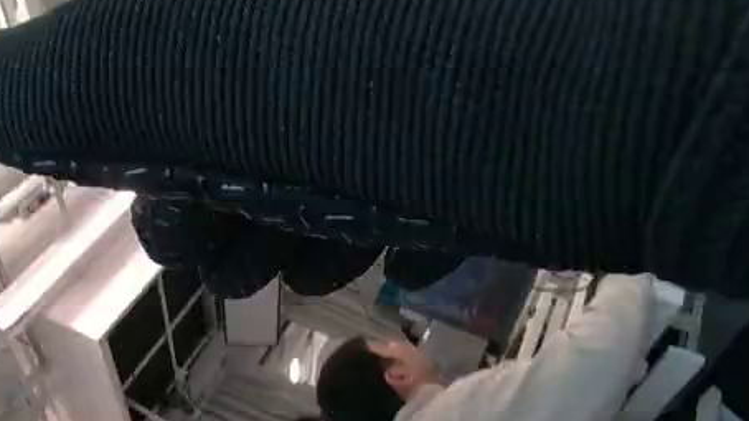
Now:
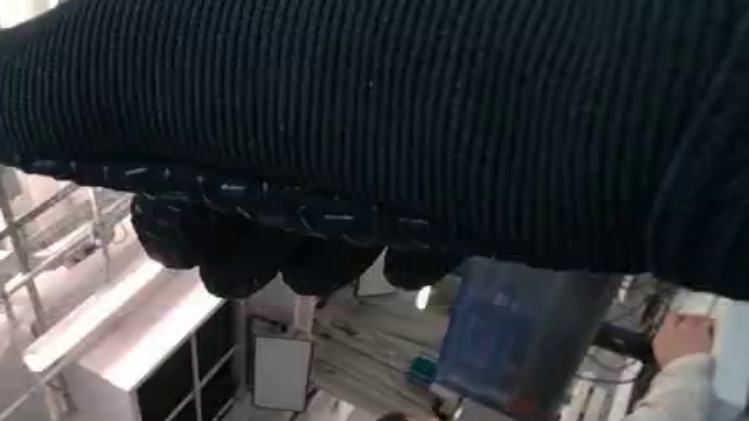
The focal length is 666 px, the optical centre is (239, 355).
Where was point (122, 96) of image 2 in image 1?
on the gripper
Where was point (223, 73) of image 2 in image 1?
on the gripper
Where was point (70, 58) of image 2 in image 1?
on the gripper
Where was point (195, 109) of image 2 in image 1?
on the gripper
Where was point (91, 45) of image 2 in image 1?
on the gripper
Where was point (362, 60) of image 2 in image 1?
on the gripper
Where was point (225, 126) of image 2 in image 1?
on the gripper
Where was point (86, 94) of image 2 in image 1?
on the gripper
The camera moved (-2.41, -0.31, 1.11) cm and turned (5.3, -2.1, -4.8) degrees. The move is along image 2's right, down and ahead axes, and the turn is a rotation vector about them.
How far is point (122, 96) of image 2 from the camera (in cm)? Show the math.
Same point in image 1: it moves with the camera, so can't triangulate
Estimated depth ≈ 7.4 cm
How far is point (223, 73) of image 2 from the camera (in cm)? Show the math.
Same point in image 1: it moves with the camera, so can't triangulate
Estimated depth ≈ 6.8 cm
